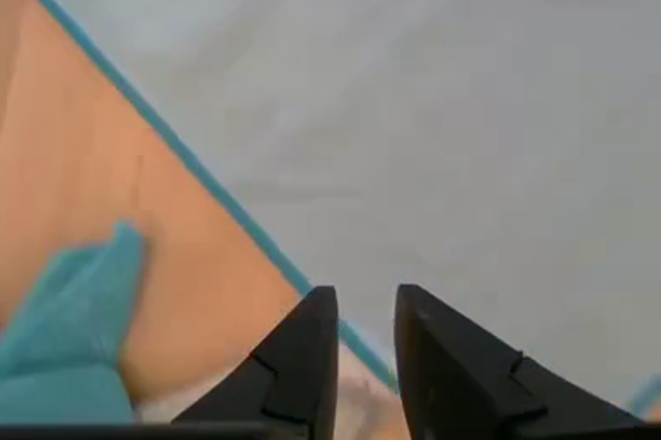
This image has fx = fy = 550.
The horizontal and vertical correction to target the teal towel at pixel (46, 381) is 12.9cm to the left and 9.5cm down.
The forward offset of the cloth at pixel (508, 99) from the gripper's fingertips along the tool axis is 14.5cm.
To bring the tool in line with the cloth at pixel (508, 99), nudge it right.
Measured along the approach axis, the fingertips are short of the teal towel at pixel (46, 381) by 10.9cm.
